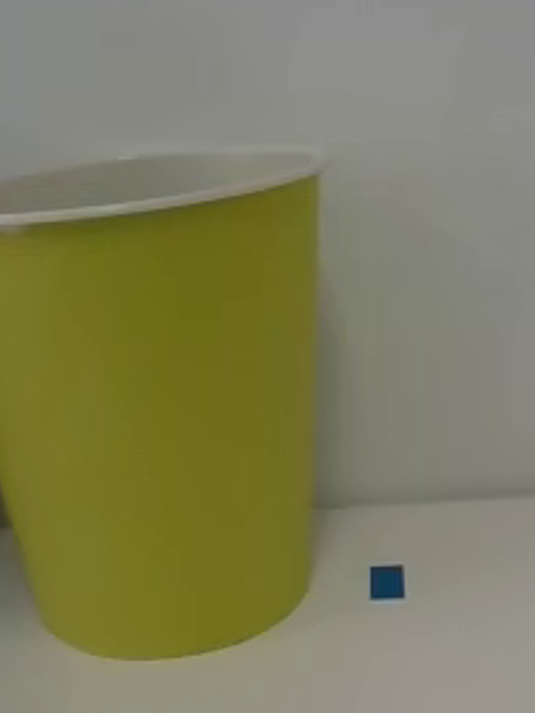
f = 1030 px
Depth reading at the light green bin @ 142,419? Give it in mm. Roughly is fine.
461

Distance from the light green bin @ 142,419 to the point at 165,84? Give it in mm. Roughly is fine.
223

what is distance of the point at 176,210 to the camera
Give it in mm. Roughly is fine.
430

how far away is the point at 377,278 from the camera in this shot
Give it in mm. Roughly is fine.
630

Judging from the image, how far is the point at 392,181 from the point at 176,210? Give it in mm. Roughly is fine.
215

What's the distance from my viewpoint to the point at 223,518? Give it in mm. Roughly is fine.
492

